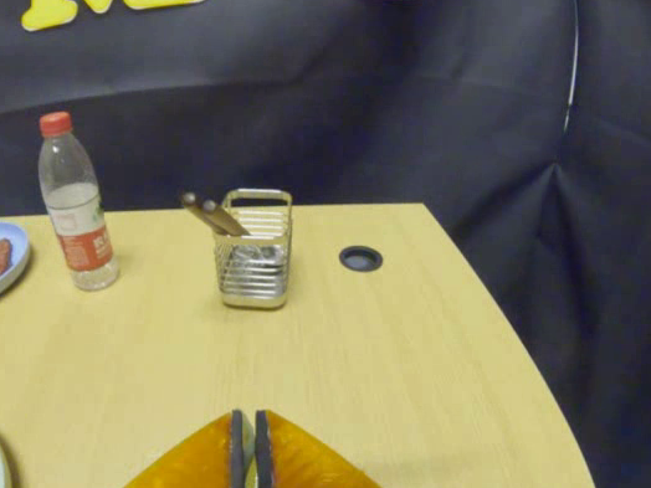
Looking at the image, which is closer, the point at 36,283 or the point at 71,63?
the point at 36,283

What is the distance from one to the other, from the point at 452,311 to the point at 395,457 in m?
0.210

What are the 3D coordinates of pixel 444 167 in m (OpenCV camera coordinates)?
(0.244, -0.175, 0.771)

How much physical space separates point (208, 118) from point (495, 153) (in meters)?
0.574

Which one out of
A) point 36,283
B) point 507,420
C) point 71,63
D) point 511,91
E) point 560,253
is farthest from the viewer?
point 560,253

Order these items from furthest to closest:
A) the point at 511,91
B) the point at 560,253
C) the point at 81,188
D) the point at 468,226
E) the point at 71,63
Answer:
the point at 468,226
the point at 560,253
the point at 511,91
the point at 71,63
the point at 81,188

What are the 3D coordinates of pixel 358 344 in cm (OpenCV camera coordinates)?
(3.5, 11.2, 38.2)

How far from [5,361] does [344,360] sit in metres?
0.347

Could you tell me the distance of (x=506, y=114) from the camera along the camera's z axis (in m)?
0.718

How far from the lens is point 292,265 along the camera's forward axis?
1.607ft

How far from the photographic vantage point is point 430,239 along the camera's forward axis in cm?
55.6

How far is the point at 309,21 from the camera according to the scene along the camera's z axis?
1.888ft

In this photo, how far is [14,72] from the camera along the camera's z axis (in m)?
0.498

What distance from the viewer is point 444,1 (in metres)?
0.573

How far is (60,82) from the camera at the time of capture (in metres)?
0.539

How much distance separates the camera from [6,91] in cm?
51.1

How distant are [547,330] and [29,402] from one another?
36.37 inches

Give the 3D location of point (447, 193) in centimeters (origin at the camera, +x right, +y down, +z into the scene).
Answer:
(25.9, -12.0, 80.5)

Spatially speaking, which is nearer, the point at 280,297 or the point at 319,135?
the point at 280,297

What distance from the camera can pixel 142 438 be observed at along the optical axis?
25.9 centimetres

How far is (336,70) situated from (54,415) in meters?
0.694

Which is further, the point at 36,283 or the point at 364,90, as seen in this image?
the point at 364,90

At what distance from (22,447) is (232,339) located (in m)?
0.238
